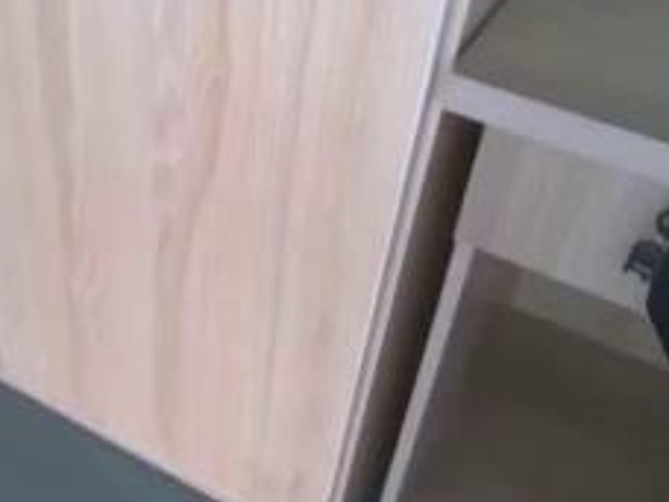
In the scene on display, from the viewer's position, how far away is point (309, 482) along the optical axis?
969mm

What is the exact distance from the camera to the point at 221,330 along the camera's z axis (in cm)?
88.4

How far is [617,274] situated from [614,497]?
47.6cm

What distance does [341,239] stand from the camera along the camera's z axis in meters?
0.760

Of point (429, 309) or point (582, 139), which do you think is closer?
point (582, 139)

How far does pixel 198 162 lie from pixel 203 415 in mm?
316

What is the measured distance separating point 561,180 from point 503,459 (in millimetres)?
509

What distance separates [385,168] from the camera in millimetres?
706

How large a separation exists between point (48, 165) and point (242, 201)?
0.658ft

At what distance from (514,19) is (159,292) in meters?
0.395

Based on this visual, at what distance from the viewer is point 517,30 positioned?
685 mm

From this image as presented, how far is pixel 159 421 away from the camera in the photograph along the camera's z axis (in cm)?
102.1

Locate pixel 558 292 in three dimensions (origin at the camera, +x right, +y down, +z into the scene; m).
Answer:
(0.263, 0.054, 1.199)

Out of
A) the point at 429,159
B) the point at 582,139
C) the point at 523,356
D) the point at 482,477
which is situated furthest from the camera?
the point at 523,356

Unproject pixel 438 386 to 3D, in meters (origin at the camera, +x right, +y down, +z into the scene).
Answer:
(0.095, 0.128, 0.909)

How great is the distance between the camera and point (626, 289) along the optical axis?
0.689 meters

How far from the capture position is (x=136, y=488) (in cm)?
111.1

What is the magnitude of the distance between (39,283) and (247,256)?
277 millimetres

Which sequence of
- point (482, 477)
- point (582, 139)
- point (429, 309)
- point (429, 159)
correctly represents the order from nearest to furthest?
point (582, 139) → point (429, 159) → point (429, 309) → point (482, 477)

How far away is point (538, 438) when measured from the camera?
1.112 m

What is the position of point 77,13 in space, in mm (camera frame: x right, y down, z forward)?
(-197, -181, 734)

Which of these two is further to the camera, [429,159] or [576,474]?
[576,474]

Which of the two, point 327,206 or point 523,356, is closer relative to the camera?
point 327,206
